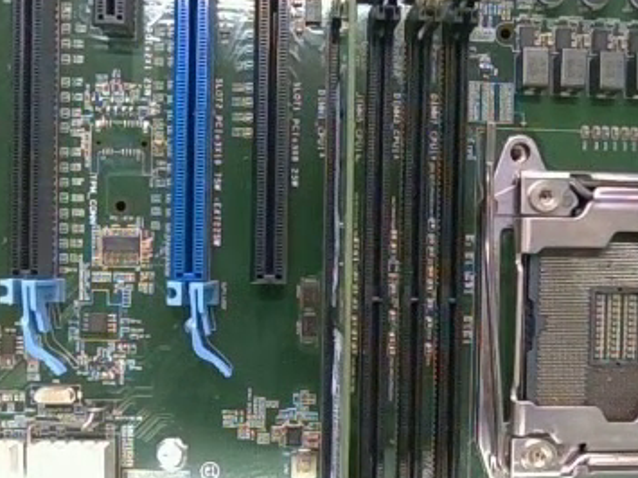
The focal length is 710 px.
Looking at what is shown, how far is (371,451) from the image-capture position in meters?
0.189

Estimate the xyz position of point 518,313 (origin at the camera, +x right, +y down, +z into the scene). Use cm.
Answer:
(5.4, 2.0, 19.0)

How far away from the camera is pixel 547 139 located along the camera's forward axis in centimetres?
19.6

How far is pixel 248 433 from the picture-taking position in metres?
0.189

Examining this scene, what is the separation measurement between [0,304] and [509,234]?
0.452 feet

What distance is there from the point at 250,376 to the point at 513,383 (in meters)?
0.071

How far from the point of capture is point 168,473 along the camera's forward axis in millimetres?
188

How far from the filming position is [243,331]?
0.626 ft

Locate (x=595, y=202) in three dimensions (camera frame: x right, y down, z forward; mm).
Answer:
(74, -10, 189)

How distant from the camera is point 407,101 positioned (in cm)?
19.5

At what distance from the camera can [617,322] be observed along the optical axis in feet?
0.627

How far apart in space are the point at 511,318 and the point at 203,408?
0.285 feet

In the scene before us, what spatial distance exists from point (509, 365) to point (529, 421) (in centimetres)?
1.6

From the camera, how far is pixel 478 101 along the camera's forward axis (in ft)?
0.644

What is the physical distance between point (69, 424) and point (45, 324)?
2.9cm

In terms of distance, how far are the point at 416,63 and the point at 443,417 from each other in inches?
3.79

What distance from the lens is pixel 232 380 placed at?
190mm

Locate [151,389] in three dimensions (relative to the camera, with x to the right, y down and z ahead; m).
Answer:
(-0.045, 0.041, 0.189)
